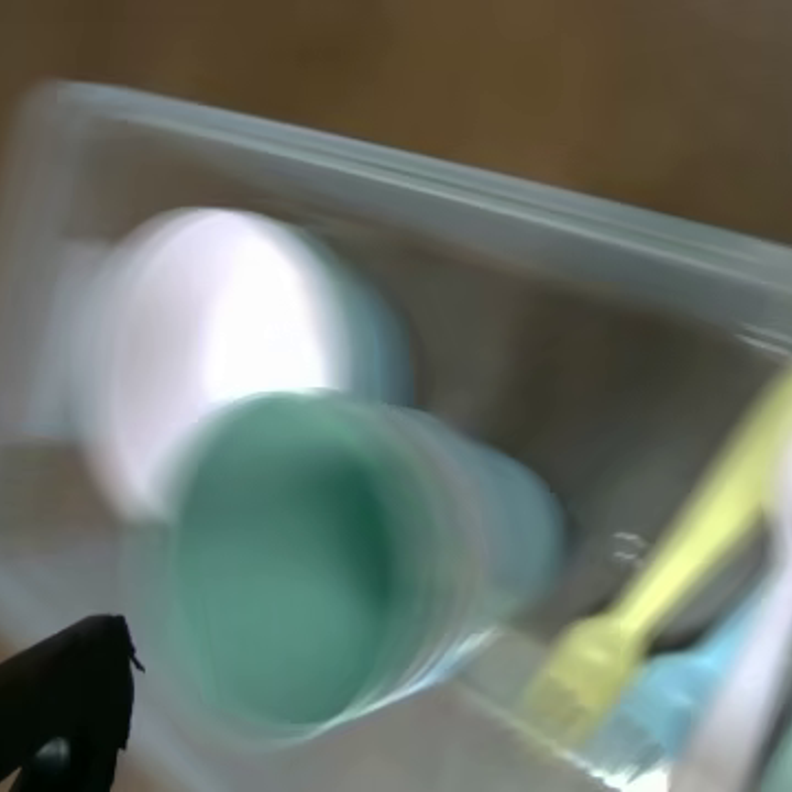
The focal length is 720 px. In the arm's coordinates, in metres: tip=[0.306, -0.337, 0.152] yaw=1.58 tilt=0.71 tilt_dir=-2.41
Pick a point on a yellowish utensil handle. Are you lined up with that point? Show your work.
Yellowish utensil handle: pixel (716, 518)
Where the gripper would land if lowered vertically: (713, 529)
Offset right in the picture: about 0.001 m
Offset up in the picture: about 0.004 m
Picture right, in the arm's axes = (cos(yaw), sin(yaw)) = (cos(1.58), sin(1.58)) = (-0.009, 1.000)
Picture up, in the arm's axes = (-sin(yaw), cos(yaw)) = (-1.000, -0.009)
Move = offset right * picture right + offset up * picture up = 0.001 * (-0.009, 1.000) + 0.004 * (-1.000, -0.009) = (-0.004, 0.001) m
New position = tip + move = (0.306, -0.337) + (-0.004, 0.001) = (0.302, -0.336) m
Length of the move = sqrt((-0.004)^2 + 0.001^2) = 0.004 m
Lined up (within 0.02 m)? 0.004 < 0.02, so yes
